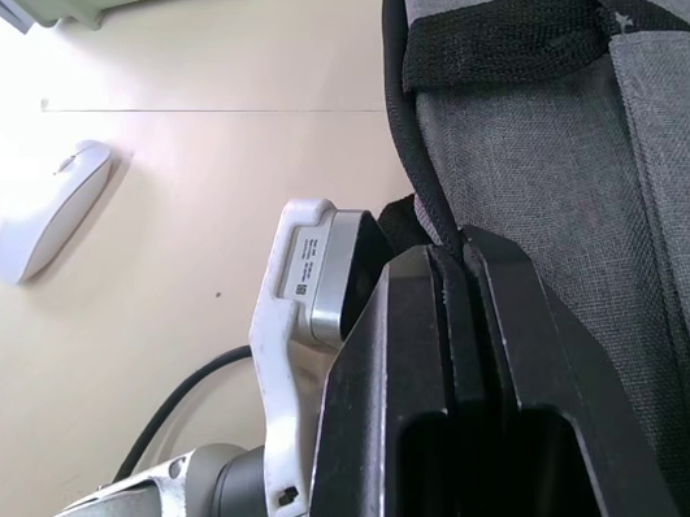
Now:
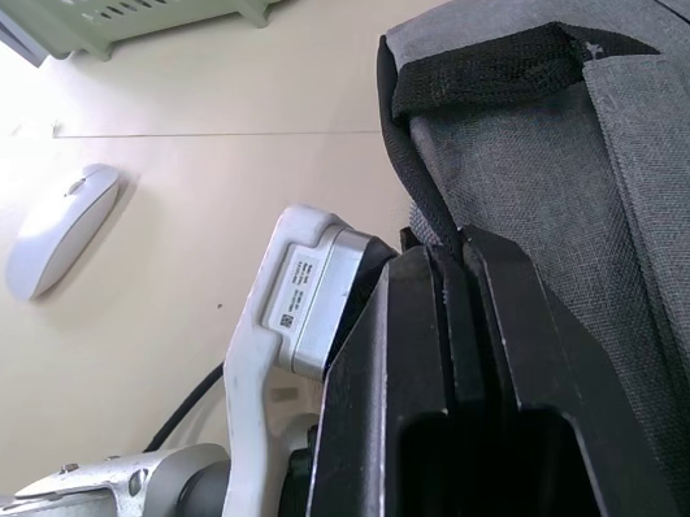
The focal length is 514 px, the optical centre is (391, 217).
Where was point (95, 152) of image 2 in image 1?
[86, 127]
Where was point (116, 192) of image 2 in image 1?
[108, 171]
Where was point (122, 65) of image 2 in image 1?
[113, 35]
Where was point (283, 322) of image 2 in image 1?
moved
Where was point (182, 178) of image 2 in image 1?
[177, 157]
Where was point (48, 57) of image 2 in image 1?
[34, 25]
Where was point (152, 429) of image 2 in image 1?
[148, 423]
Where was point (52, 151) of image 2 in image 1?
[40, 125]
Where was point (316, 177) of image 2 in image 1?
[320, 158]
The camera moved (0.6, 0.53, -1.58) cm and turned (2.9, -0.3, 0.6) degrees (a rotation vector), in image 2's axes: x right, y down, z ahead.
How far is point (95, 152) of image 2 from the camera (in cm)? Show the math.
Same point in image 1: (86, 127)
Lens distortion: small
With the camera's turn undone = (86, 127) rotated by (-2.9, 0.3, -0.6) degrees = (91, 157)
Shift in y = 157 − 152 = 5 px, too small to triangulate
Depth ≈ 40.9 cm
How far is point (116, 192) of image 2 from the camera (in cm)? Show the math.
Same point in image 1: (108, 171)
Lens distortion: small
With the camera's turn undone = (108, 171) rotated by (-2.9, 0.3, -0.6) degrees = (112, 200)
Shift in y = 200 − 192 = 8 px, too small to triangulate
Depth ≈ 35.8 cm
